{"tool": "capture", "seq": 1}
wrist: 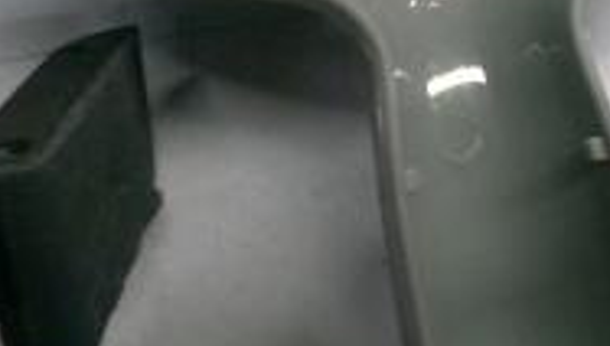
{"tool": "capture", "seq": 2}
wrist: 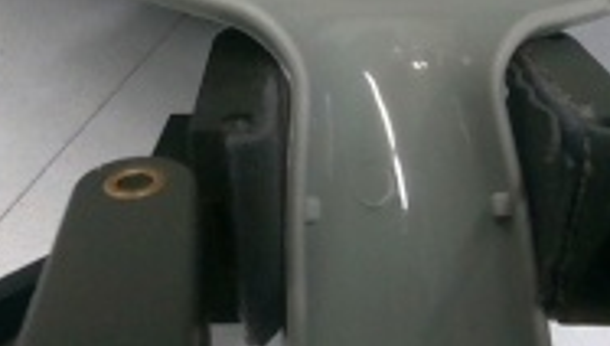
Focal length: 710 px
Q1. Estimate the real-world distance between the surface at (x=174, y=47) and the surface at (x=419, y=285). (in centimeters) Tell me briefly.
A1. It's about 5.9 cm.

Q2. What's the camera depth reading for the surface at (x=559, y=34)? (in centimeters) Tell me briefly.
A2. Somewhere near 10.2 cm.

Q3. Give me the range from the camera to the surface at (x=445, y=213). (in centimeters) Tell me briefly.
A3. The surface at (x=445, y=213) sits about 9.1 cm away.

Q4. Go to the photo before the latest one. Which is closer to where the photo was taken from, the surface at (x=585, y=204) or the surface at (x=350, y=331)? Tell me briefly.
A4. That would be the surface at (x=585, y=204).

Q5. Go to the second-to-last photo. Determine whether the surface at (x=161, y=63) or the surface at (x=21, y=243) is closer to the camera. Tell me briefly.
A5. The surface at (x=21, y=243).

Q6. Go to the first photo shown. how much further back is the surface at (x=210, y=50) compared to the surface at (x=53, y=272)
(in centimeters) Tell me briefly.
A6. I'd say 3.9 cm.

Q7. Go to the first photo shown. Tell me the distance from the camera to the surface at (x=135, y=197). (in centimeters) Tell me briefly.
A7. About 8.6 cm.

